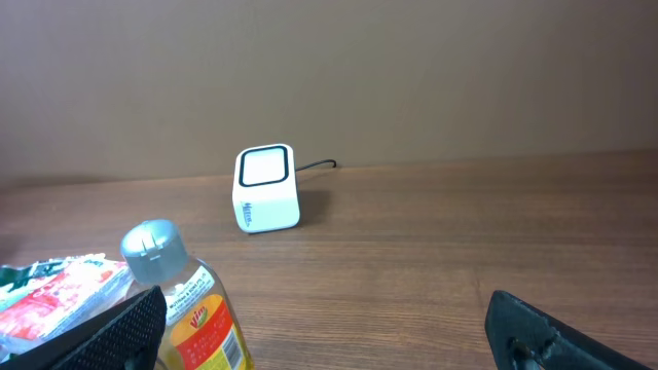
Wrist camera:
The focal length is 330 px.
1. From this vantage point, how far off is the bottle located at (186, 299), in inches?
Around 7.4 inches
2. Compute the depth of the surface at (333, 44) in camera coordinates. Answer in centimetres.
Around 53.4 centimetres
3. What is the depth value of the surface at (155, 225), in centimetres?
Around 19.2 centimetres
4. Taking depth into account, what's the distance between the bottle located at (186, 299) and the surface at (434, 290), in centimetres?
Around 24.2 centimetres
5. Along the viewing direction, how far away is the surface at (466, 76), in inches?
Around 20.6 inches
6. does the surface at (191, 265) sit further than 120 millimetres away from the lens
Yes
